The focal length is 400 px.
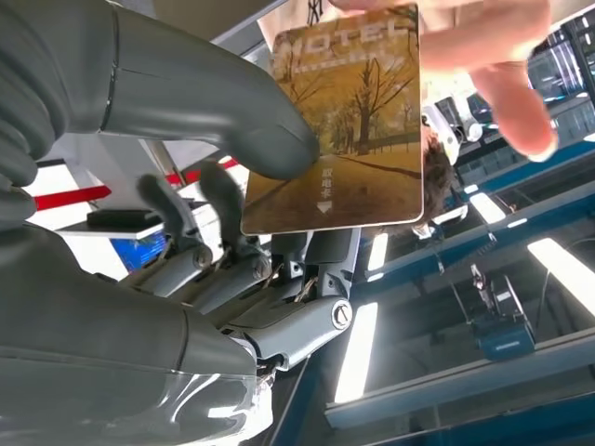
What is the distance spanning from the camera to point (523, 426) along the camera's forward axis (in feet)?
5.762

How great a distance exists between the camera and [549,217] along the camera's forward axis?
391.4 centimetres

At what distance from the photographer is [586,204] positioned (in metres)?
3.802

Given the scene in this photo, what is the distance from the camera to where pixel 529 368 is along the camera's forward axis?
2.093 m

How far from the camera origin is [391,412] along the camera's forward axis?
2373 millimetres

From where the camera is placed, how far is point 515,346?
1948mm

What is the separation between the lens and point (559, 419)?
170.8cm
